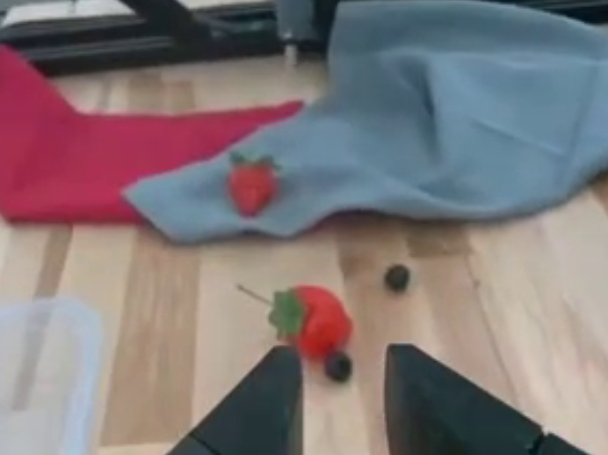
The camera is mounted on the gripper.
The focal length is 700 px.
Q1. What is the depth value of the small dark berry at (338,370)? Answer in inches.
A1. 14.2 inches.

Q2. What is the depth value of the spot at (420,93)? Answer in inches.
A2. 20.8 inches.

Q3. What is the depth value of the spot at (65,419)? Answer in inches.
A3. 14.0 inches.

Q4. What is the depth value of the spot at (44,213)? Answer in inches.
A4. 18.8 inches.

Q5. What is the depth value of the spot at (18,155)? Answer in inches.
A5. 20.3 inches.

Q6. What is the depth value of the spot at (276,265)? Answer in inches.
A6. 17.2 inches.

